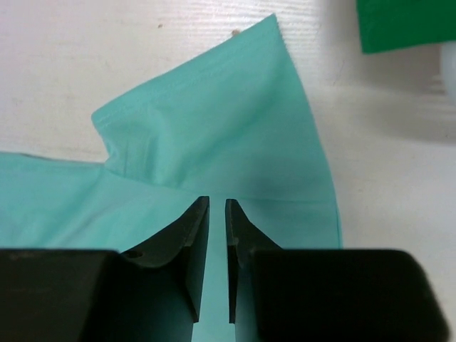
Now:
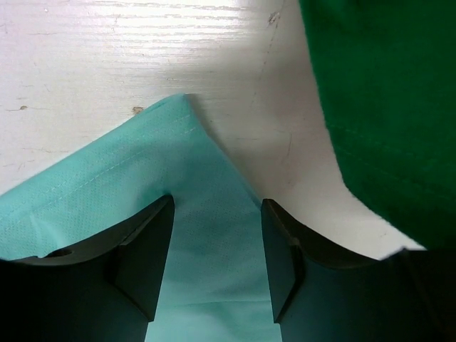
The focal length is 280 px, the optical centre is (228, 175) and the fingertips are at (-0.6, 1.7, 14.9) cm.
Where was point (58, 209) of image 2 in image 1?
[168, 101]
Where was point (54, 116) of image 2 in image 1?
[177, 34]
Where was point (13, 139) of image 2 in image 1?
[146, 49]
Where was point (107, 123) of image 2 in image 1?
[213, 41]
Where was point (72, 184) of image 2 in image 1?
[181, 85]
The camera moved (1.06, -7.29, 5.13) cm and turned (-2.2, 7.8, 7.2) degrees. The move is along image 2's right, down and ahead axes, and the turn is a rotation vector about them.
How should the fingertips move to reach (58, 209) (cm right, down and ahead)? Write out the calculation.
Match in image 1: (168, 101)
Lens distortion: small
Without the rotation = (168, 101) rotated by (2.2, -7.8, -7.2) degrees = (116, 97)
Disparity in y = 97 - 209 = -112 px
Pixels from centre = 97 - 175 = -78 px
Depth = (focal length * move down - pixels from centre * move ahead) / disparity = (280 * (-7.29) - (-78) * 5.13) / (-112) = (-2041.2 - (-400.14)) / (-112) = -1641.06 / (-112) = 14.7 cm
Right of the camera = (x - centre x) * depth / focal length = (58 - 228) * 14.7 / 280 = -8.9 cm
Down from the camera = (y - centre y) * depth / focal length = (209 - 175) * 14.7 / 280 = 1.8 cm
Offset = (right, down, depth) - fingertips = (-8.9, 1.8, 14.7) - (-0.6, 1.7, 14.9) = (-8.3, 0.1, -0.2) cm
Would the fingertips close on that exact spot? no
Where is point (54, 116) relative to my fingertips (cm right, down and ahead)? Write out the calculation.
Match in image 1: (177, 34)
Lens distortion: small
Without the rotation = (177, 34) rotated by (2.2, -7.8, -7.2) degrees = (116, 25)
Disparity in y = 25 - 116 = -91 px
Pixels from centre = 25 - 175 = -150 px
Depth = (focal length * move down - pixels from centre * move ahead) / disparity = (280 * (-7.29) - (-150) * 5.13) / (-91) = (-2041.2 - (-769.5)) / (-91) = -1271.7 / (-91) = 14.0 cm
Right of the camera = (x - centre x) * depth / focal length = (54 - 228) * 14.0 / 280 = -8.7 cm
Down from the camera = (y - centre y) * depth / focal length = (116 - 175) * 14.0 / 280 = -3.0 cm
Offset = (right, down, depth) - fingertips = (-8.7, -3.0, 14.0) - (-0.6, 1.7, 14.9) = (-8.1, -4.7, -0.9) cm
Would the fingertips close on that exact spot? no
